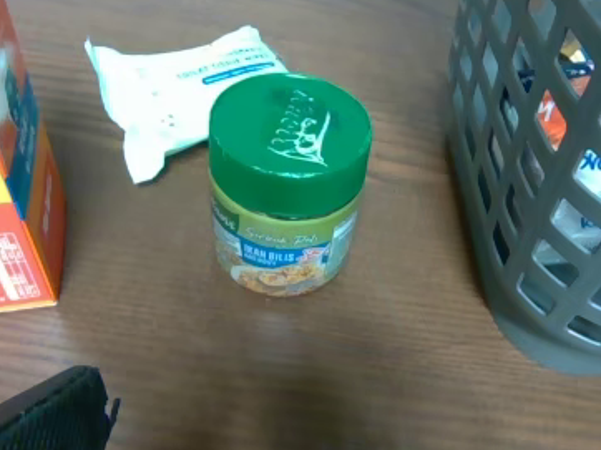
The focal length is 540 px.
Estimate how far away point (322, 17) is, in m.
0.441
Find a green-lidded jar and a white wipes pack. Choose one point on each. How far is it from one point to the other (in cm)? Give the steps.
Green-lidded jar: pixel (289, 123), depth ~ 21.5 cm
White wipes pack: pixel (160, 88), depth ~ 28.9 cm
Difference across the image ~ 8.6 cm
Depth difference = 28.9 - 21.5 = 7.4 cm
Straight-line distance = sqrt(difference across the image**2 + depth difference**2) = sqrt(8.6**2 + 7.4**2) = 11.3 cm
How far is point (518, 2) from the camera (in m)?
0.226
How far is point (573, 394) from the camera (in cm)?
24.7
